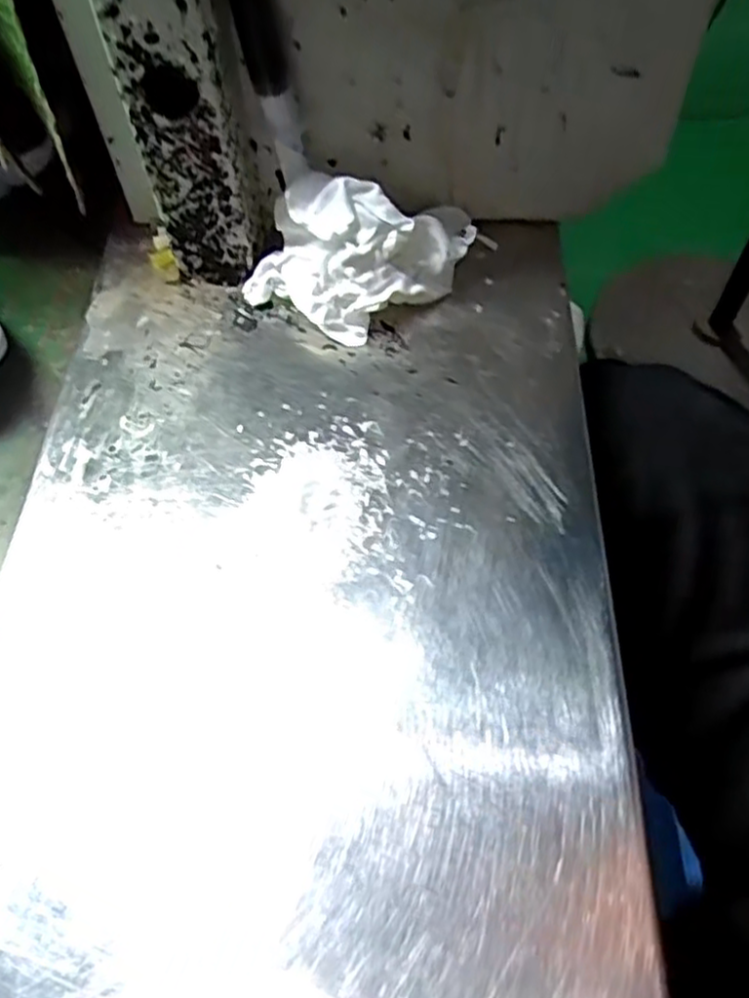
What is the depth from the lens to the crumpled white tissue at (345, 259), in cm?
33.5
